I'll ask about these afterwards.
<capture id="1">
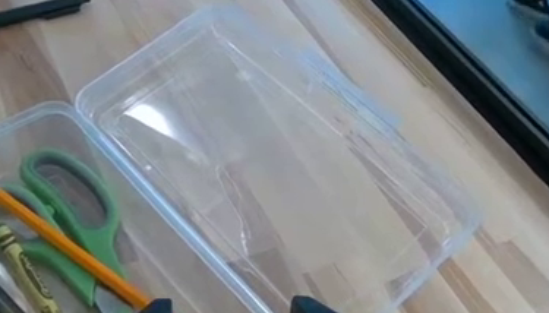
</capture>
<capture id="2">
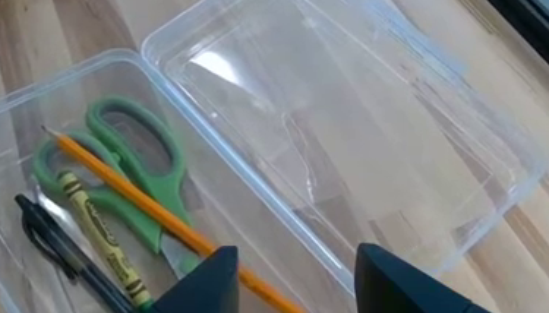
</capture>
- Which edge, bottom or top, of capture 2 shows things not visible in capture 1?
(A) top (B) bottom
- B
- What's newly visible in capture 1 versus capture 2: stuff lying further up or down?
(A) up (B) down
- A
